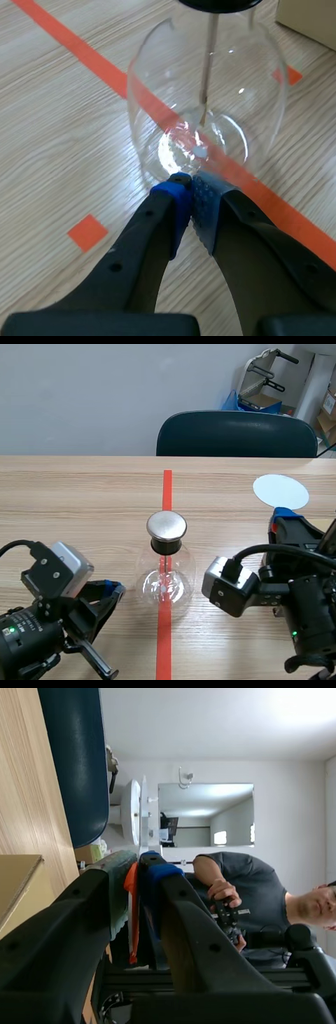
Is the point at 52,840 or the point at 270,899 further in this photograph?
the point at 270,899

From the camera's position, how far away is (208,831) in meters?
3.060

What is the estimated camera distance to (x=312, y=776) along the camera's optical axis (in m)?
2.641

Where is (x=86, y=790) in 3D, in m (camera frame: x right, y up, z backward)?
(-0.168, 0.135, -0.558)

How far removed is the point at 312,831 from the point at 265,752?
890mm

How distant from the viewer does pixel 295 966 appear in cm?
88.9

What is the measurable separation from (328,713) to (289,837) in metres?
1.156

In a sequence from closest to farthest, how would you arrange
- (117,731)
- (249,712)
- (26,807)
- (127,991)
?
(26,807) → (127,991) → (249,712) → (117,731)

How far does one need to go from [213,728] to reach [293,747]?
0.790 m

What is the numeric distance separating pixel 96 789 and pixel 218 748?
6.712 ft

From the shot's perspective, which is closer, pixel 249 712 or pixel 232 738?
pixel 249 712

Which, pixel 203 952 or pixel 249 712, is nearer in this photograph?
pixel 203 952

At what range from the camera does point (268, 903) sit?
3.387 feet

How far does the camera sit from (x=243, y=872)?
3.391 feet

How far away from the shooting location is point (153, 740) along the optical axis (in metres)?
2.214

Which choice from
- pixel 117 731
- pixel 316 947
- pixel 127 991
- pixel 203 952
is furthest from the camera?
pixel 117 731

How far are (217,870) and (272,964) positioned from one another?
39.2 centimetres

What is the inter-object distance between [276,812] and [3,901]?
278.8 centimetres

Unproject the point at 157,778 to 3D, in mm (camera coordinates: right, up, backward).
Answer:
(-106, 753, -2639)

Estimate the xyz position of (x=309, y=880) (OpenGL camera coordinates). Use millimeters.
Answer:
(1377, -243, -2681)

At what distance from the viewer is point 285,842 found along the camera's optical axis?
266.9cm

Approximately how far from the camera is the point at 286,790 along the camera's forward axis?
8.681 ft

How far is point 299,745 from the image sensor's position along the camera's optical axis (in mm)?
2312
